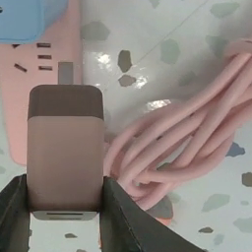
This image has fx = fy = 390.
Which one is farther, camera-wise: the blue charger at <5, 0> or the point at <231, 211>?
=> The point at <231, 211>.
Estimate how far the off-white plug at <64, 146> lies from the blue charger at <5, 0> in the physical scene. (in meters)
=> 0.066 m.
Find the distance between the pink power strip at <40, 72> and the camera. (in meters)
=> 0.209 m.
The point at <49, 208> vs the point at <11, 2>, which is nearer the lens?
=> The point at <49, 208>.
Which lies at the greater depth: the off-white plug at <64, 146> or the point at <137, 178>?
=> The point at <137, 178>.
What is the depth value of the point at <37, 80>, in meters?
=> 0.212 m.
